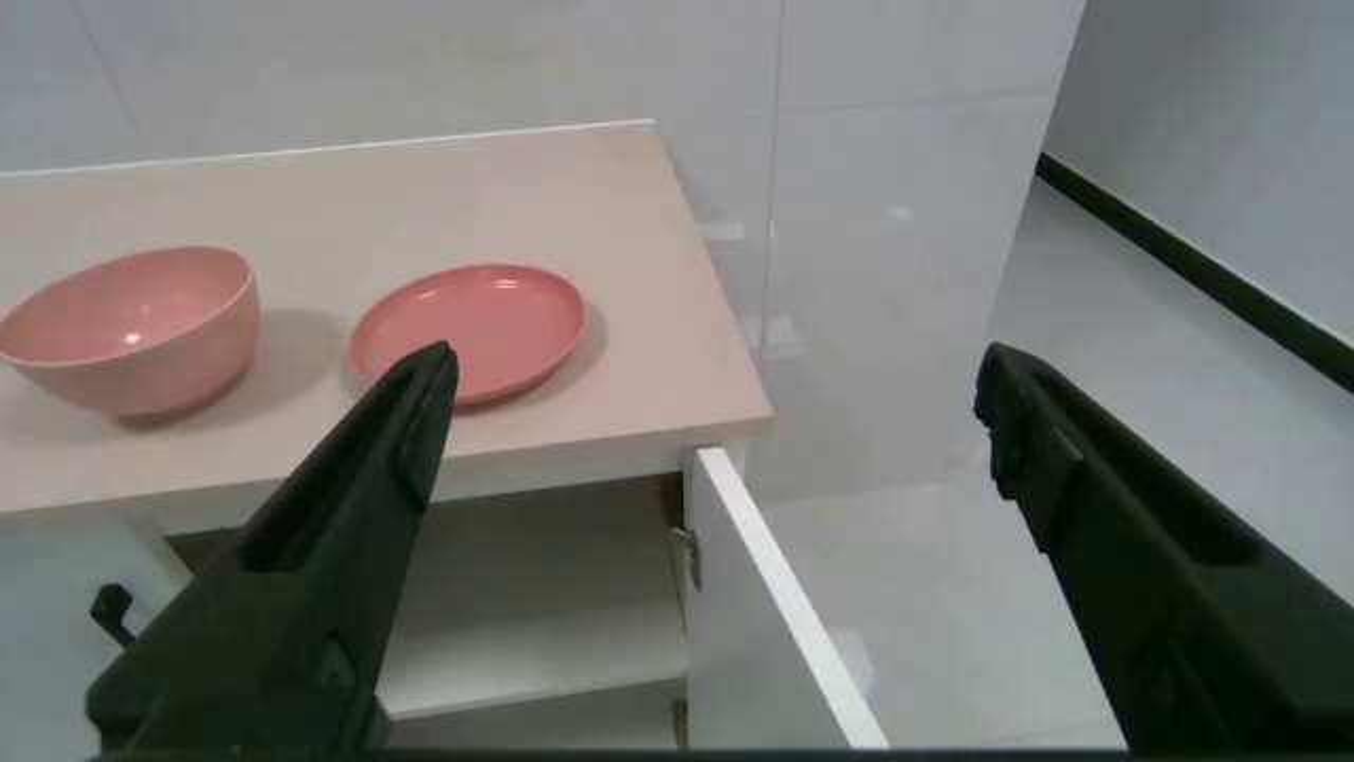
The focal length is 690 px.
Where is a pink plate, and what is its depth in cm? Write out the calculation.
Pixel: (468, 331)
Edges: (352, 360), (585, 314)
Apparent size = sqrt((585 - 352)^2 + (360 - 314)^2) = 237 px
Actual size ≈ 16.7 cm
Depth = focal length * actual size / apparent size = 690 * 16.7 / 237 = 48.6 cm
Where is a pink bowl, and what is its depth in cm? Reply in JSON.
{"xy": [130, 329], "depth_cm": 50.1}
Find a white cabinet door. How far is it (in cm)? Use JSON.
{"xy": [773, 614], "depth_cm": 37.7}
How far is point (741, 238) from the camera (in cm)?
105.1
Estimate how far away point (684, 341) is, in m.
0.510
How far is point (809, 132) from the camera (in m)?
0.953
